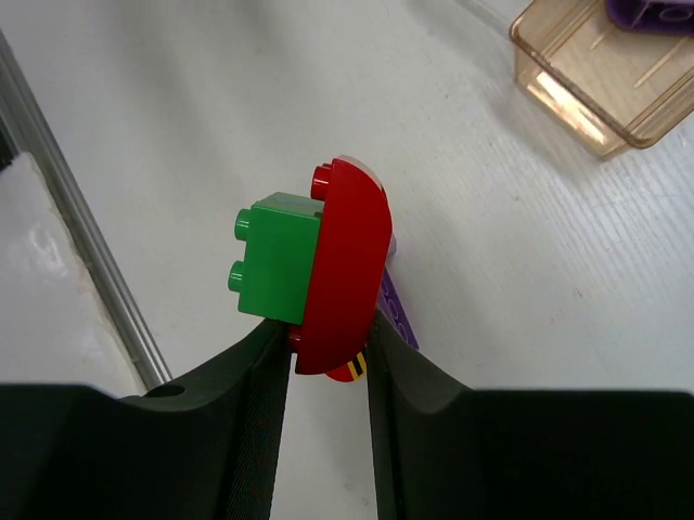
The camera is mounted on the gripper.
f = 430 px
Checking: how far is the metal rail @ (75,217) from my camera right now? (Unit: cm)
Its depth is about 37.2 centimeters.

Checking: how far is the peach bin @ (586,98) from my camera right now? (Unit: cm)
Its depth is about 18.1 centimeters.

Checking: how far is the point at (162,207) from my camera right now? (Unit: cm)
Its depth is about 33.9 centimeters.

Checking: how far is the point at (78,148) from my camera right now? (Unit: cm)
Its depth is about 36.5 centimeters.

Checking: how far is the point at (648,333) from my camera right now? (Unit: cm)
Its depth is about 23.5 centimeters.

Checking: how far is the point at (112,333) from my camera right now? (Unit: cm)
Its depth is about 36.3 centimeters.

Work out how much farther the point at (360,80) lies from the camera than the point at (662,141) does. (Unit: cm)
Estimated 5.1 centimeters.

